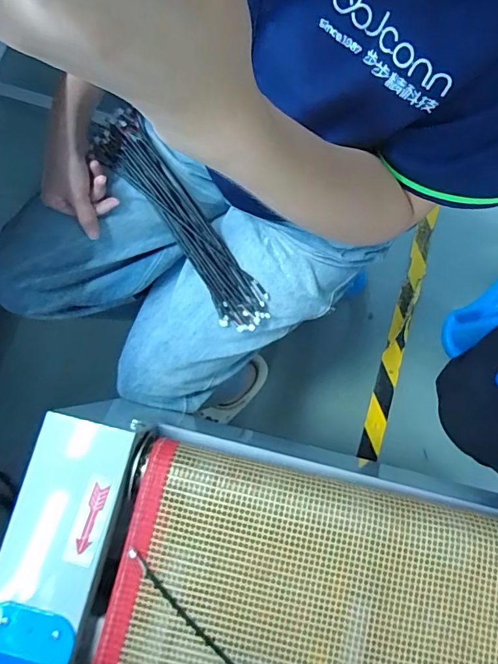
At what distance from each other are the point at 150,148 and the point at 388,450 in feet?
2.60

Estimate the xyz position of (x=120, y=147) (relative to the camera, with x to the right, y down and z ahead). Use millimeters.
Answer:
(-146, -217, 515)

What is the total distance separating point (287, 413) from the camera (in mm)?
1025

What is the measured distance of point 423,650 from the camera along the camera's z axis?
43.1 cm

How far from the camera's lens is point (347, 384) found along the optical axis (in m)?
1.01

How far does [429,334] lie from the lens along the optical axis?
3.519ft

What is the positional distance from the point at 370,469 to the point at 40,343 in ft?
2.52

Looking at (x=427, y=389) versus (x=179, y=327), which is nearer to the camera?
(x=179, y=327)

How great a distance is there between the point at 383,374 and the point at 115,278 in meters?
0.65

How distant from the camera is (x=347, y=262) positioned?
0.52 m

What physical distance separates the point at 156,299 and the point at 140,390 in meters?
0.11

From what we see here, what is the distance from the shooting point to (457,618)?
0.43 metres

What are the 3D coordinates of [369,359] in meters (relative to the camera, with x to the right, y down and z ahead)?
(0.272, 0.050, 1.006)

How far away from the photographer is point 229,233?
0.54 m

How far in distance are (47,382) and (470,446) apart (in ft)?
2.87

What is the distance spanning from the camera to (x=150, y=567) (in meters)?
0.45

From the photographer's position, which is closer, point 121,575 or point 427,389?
point 121,575

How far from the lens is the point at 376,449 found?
3.241 feet

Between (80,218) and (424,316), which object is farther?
(424,316)

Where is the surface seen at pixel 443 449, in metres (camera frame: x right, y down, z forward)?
(0.413, 0.235, 0.971)

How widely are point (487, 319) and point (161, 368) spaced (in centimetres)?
65.2

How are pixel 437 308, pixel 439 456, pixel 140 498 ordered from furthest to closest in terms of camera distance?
pixel 437 308
pixel 439 456
pixel 140 498

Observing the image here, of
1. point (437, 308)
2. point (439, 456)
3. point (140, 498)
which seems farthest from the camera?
point (437, 308)
